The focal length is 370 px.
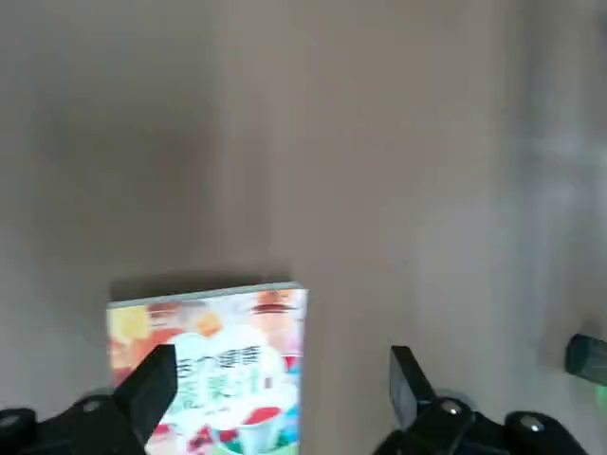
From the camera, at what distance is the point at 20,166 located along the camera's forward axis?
0.276 metres

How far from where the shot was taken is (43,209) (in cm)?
28.5

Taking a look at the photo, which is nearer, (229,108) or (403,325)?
(229,108)

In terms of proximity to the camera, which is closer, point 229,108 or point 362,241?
point 229,108

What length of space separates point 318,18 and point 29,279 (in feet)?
1.197

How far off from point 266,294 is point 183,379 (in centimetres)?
10.6

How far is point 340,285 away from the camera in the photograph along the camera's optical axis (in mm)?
429

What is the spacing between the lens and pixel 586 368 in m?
0.681

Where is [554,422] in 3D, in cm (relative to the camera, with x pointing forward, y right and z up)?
(9.0, 6.1, -4.7)

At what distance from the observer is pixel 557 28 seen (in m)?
0.601

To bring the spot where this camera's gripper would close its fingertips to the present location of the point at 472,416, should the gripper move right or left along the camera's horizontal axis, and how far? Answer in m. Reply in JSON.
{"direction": "right", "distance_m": 0.051}

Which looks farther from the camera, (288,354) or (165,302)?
(288,354)

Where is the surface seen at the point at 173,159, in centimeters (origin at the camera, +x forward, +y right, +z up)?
(32.9, -11.8, 6.6)

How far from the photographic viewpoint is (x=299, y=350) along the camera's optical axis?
1.242 ft

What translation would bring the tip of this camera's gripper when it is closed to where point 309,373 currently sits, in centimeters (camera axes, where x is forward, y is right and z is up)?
(26.3, 1.3, -11.0)

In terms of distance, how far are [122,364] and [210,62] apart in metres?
0.276

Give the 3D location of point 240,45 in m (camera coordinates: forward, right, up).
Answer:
(0.351, -0.062, 0.180)

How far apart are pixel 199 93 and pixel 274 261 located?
0.178 m

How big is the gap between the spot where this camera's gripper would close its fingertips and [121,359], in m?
0.210

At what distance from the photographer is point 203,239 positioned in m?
0.349

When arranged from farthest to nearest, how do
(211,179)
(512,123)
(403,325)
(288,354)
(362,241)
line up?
1. (512,123)
2. (403,325)
3. (362,241)
4. (288,354)
5. (211,179)

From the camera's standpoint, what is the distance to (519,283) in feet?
1.971

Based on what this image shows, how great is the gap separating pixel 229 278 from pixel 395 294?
22.0 centimetres

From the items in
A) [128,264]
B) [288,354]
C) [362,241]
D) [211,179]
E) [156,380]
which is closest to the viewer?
[156,380]

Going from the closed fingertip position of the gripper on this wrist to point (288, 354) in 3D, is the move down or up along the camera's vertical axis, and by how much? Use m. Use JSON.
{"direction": "down", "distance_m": 0.073}

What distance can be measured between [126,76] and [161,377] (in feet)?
0.897

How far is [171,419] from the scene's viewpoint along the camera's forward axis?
1.086 feet
